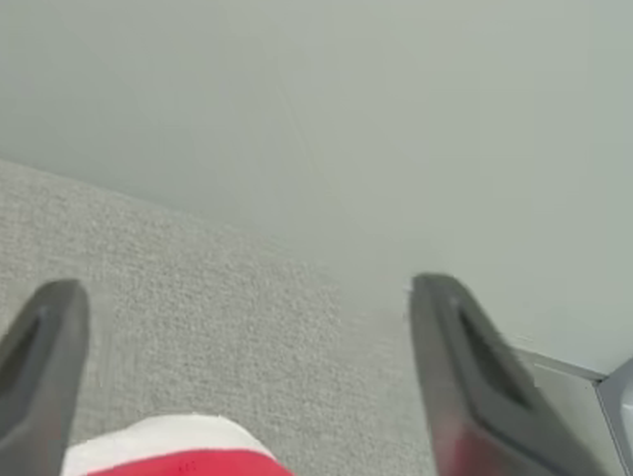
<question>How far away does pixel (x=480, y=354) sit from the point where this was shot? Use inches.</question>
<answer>3.7 in.</answer>
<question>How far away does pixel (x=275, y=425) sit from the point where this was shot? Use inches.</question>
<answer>13.0 in.</answer>
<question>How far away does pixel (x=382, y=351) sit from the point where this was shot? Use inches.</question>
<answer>16.0 in.</answer>
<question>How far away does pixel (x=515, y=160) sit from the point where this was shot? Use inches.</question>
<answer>31.0 in.</answer>
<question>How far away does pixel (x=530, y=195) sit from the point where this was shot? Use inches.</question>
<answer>32.5 in.</answer>
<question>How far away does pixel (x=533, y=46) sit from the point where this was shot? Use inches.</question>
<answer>27.3 in.</answer>
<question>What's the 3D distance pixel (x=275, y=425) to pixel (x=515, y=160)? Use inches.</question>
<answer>20.5 in.</answer>
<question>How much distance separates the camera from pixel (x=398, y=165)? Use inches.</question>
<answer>30.4 in.</answer>
